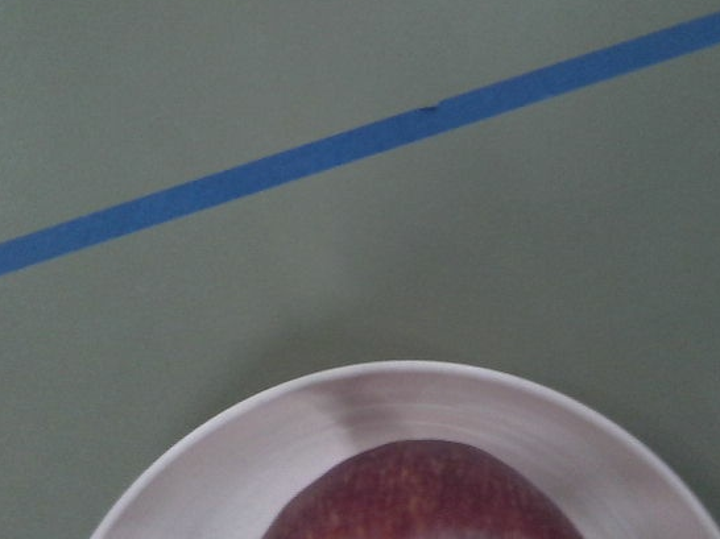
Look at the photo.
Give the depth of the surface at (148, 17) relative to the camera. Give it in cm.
22.0 centimetres.
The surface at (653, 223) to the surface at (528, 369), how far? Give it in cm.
6.6 centimetres.
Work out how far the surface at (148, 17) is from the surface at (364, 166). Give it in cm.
9.5 centimetres.
